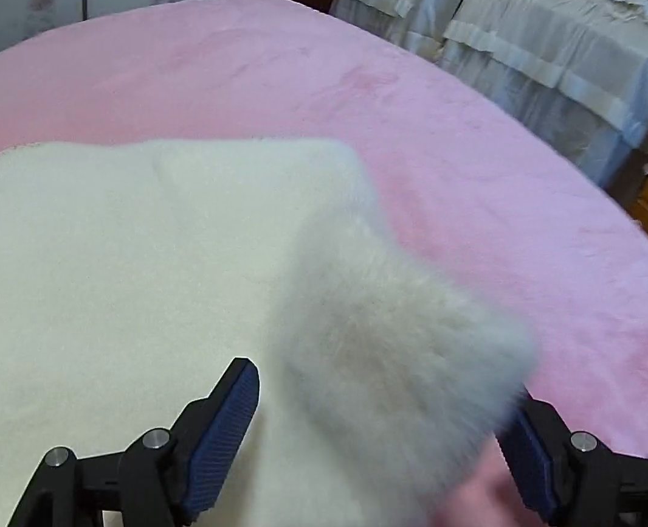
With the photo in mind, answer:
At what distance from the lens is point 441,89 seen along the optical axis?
1.729 feet

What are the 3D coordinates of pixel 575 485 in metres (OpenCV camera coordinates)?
(0.051, 0.047, 0.055)

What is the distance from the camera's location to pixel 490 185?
35.4 centimetres

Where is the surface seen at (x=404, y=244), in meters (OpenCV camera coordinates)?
(0.061, -0.014, 0.280)

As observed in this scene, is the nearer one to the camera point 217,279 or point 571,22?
point 217,279

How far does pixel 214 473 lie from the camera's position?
82 mm

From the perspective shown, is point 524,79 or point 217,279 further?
point 524,79

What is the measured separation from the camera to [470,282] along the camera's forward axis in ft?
0.861

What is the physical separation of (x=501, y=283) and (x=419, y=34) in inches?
48.13

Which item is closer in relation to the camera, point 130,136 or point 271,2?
point 130,136

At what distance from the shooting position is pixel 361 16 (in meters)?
1.449

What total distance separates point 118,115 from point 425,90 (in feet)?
1.435

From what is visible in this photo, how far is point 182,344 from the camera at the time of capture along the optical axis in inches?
7.20

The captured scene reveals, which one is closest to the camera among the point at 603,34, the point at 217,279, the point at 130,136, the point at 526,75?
the point at 217,279

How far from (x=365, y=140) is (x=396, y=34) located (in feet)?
3.771

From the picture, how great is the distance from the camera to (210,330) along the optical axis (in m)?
0.190

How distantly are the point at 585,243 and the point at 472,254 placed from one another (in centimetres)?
15.3

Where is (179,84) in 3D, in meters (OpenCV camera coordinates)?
(-0.212, -0.251, 0.464)

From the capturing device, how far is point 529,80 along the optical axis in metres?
0.868

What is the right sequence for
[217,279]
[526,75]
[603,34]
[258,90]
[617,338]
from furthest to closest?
[526,75]
[603,34]
[258,90]
[617,338]
[217,279]

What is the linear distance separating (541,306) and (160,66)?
2.088 feet

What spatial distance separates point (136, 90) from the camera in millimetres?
451

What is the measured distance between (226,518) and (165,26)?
3.265 feet
